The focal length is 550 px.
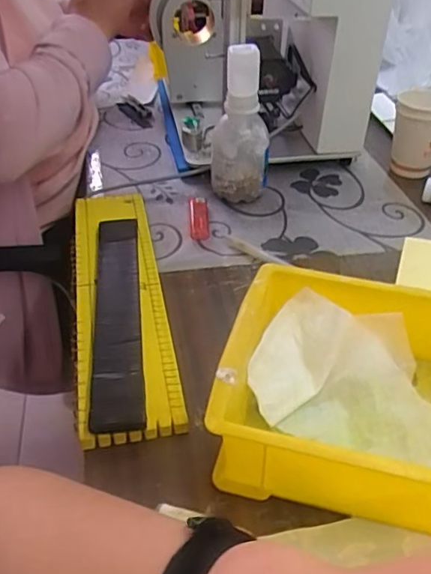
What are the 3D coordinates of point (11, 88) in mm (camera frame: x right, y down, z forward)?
(-202, -197, 547)

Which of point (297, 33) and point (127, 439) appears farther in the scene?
point (297, 33)

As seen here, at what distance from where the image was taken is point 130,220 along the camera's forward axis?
2.013ft

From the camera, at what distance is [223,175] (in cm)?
64.9

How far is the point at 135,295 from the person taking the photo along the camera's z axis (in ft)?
1.68

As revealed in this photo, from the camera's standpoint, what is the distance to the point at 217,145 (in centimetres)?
64.8

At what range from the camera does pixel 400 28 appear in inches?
39.06

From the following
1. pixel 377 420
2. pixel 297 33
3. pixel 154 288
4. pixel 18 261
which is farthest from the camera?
pixel 297 33

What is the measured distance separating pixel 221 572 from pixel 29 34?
24.70 inches

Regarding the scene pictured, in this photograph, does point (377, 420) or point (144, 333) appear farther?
point (144, 333)

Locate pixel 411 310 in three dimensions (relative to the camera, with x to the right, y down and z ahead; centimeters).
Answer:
(15.7, 1.9, 44.3)

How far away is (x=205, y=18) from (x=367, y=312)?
0.61 m

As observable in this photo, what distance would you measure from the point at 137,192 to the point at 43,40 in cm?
20.6

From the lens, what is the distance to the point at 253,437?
0.33 m

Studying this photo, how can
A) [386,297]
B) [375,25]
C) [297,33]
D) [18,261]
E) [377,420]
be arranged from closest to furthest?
[377,420], [386,297], [375,25], [18,261], [297,33]

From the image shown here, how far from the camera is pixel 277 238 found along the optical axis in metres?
0.62

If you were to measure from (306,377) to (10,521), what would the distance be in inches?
9.43

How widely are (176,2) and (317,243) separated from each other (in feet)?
1.44

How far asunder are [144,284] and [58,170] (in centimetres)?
31.7

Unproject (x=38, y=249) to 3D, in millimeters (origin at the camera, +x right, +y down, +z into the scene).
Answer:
(-222, -48, 696)

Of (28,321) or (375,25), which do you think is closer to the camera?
(375,25)

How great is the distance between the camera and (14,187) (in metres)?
0.68

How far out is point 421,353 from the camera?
1.540 feet
